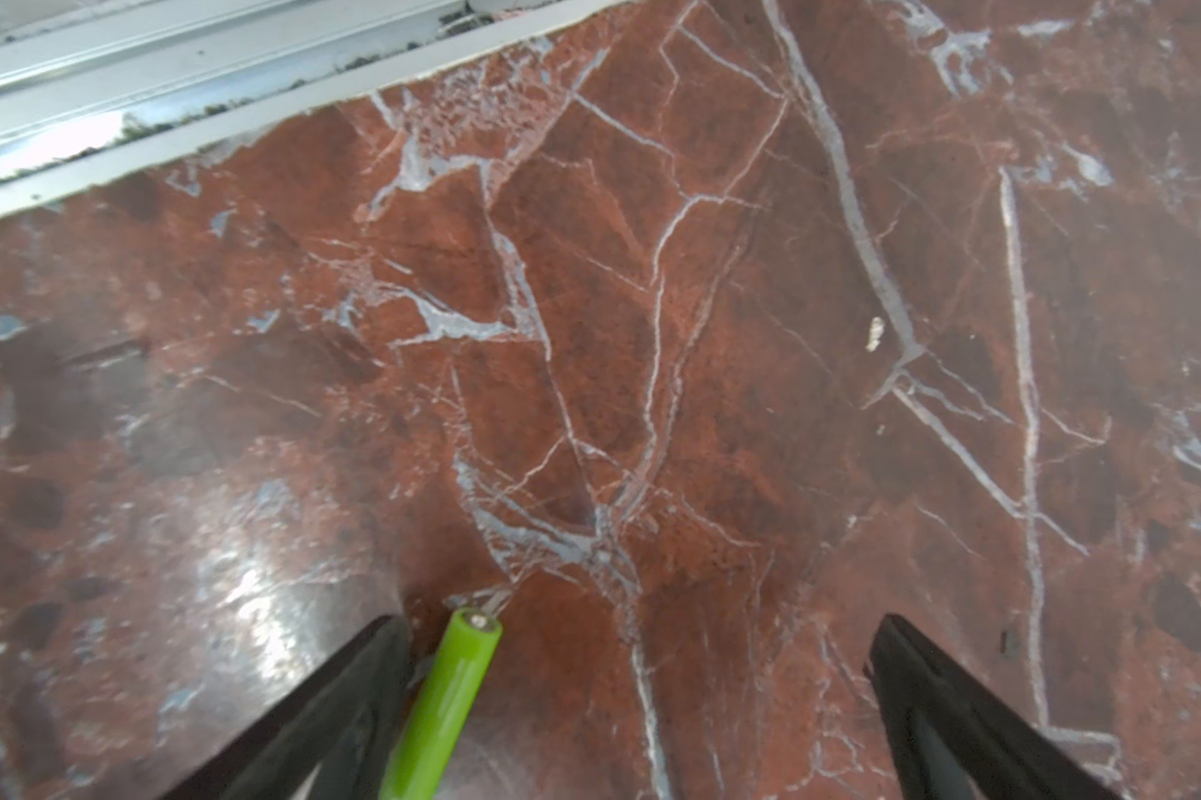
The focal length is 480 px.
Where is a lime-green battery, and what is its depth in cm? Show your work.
Location: (417, 762)
Endpoints: (416, 699), (465, 720)
Apparent size = √((465 - 416)² + (720 - 699)²) = 53 px
Real size ≈ 1.0 cm
Distance from the camera = focal length × real size / apparent size = 480 × 1.0 / 53 = 9.1 cm
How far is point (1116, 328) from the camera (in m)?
0.140
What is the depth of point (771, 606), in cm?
11.4
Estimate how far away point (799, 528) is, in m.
0.117
